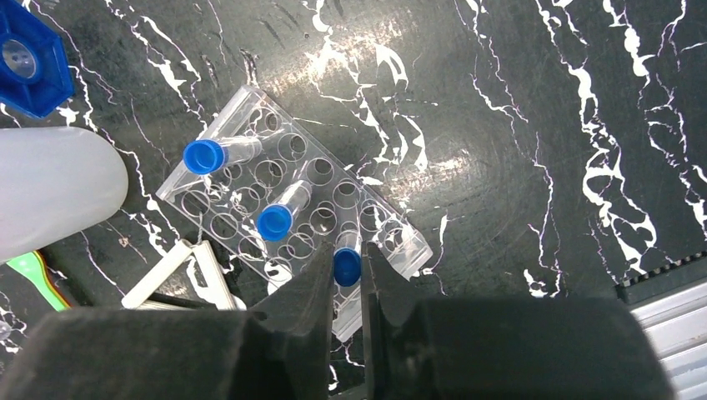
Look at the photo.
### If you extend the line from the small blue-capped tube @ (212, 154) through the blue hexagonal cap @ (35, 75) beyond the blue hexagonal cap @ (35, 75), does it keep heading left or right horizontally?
left

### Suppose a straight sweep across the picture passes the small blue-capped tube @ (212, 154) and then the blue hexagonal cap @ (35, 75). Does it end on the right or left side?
left

